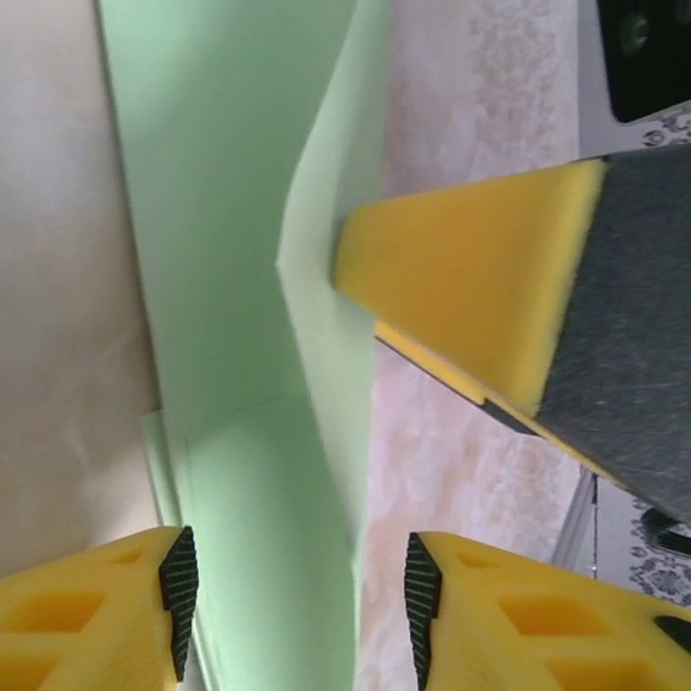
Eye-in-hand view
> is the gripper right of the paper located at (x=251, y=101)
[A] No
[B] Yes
B
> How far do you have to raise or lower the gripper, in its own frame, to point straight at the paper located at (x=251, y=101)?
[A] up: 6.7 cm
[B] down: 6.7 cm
A
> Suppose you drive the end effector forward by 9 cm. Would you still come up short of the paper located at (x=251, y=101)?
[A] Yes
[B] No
B
